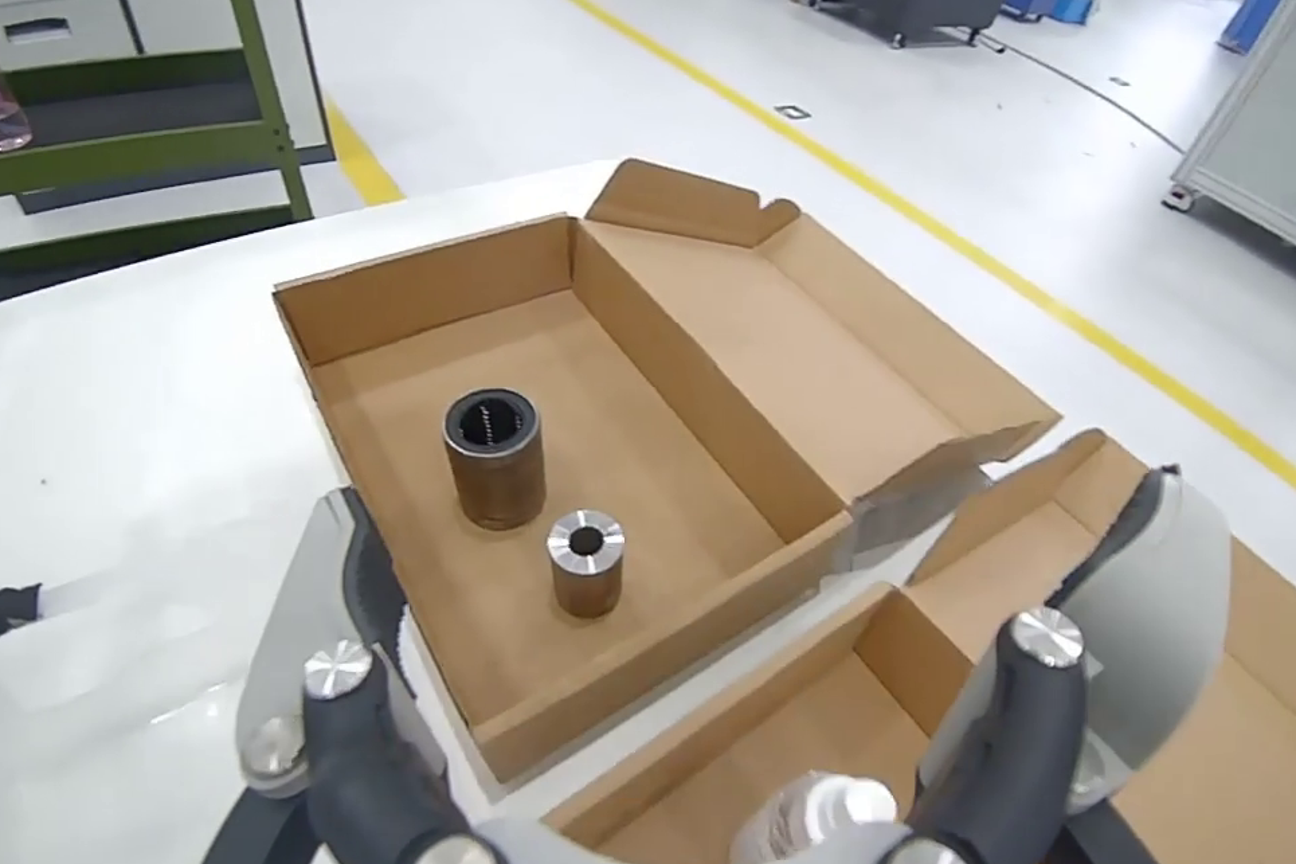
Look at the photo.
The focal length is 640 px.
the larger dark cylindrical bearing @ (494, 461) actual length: 8 centimeters
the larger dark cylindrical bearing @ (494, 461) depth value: 33 centimeters
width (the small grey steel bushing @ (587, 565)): 3 centimeters
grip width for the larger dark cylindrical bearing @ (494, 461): 5 centimeters
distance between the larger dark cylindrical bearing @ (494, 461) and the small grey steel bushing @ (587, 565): 7 centimeters
